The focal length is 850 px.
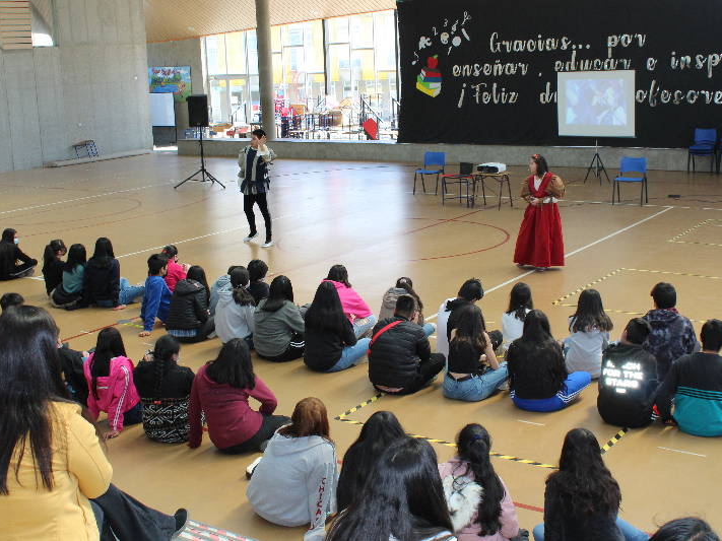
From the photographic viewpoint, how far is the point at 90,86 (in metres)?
28.8

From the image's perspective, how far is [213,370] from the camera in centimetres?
550

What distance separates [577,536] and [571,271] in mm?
7223

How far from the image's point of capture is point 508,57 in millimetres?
22243

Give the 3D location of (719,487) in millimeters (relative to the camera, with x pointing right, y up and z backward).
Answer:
(2120, -1286, -5006)

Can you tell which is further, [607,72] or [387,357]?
[607,72]

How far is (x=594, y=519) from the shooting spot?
3.62 metres

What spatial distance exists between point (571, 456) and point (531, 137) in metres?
19.1

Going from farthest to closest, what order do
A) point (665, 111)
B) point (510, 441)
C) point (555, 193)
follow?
1. point (665, 111)
2. point (555, 193)
3. point (510, 441)

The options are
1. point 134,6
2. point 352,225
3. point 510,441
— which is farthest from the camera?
point 134,6

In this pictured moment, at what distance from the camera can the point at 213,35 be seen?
35.7 meters

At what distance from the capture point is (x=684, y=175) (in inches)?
741

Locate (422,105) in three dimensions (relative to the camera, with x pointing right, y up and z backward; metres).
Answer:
(1.76, 4.69, -24.08)

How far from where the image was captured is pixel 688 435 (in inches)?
225

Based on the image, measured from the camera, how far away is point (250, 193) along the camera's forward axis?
13190 millimetres

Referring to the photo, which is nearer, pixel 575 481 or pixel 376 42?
pixel 575 481

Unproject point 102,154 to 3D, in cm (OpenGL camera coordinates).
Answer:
(-887, 396, -2920)

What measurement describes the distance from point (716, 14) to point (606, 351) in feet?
51.0

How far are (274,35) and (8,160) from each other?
1200 centimetres

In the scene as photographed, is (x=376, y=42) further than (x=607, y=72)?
Yes

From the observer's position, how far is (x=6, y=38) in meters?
25.9

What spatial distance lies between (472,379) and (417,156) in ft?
59.4

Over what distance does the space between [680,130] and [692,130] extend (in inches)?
10.0
